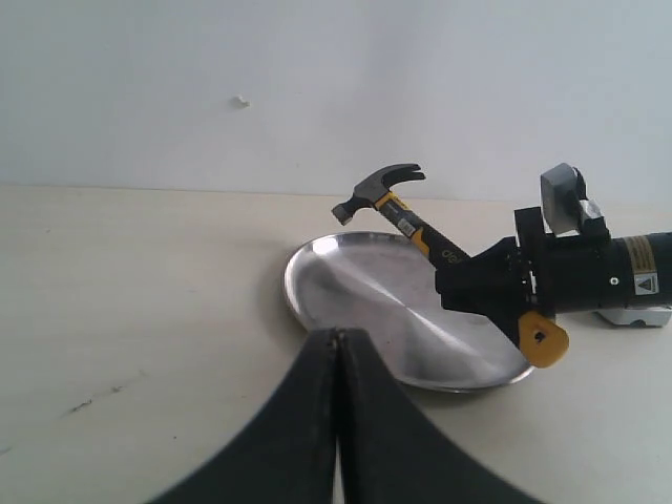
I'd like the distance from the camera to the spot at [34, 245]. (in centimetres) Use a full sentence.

From the lens, the spot at [34, 245] is about 50.9 centimetres away.

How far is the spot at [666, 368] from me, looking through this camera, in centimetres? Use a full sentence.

Looking through the camera, the spot at [666, 368] is about 51.6 centimetres away.

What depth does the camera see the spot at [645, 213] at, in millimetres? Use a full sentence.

The camera is separated from the spot at [645, 213] by 941 millimetres.

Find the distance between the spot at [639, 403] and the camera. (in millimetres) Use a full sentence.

From the viewpoint of this photo, the spot at [639, 403] is 458 millimetres away.

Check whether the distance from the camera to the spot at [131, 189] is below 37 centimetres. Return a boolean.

False

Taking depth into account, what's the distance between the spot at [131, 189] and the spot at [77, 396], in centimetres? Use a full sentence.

From the spot at [131, 189] to the spot at [77, 396] it is 34.9 centimetres.

